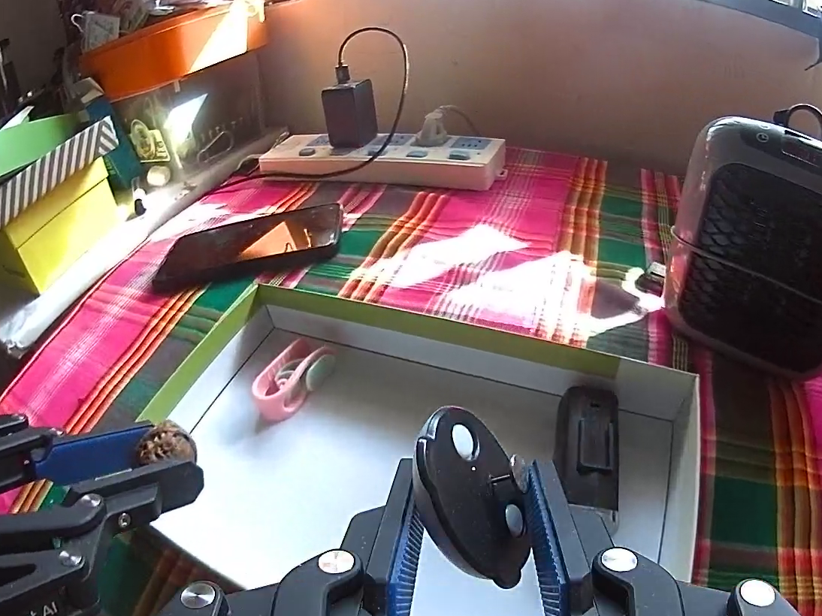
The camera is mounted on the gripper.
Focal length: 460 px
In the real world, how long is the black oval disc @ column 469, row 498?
0.041 m
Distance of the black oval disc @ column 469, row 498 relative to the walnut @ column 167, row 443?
0.119 m
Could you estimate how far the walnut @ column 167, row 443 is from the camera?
0.142 m
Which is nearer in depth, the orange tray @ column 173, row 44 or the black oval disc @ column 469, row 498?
the black oval disc
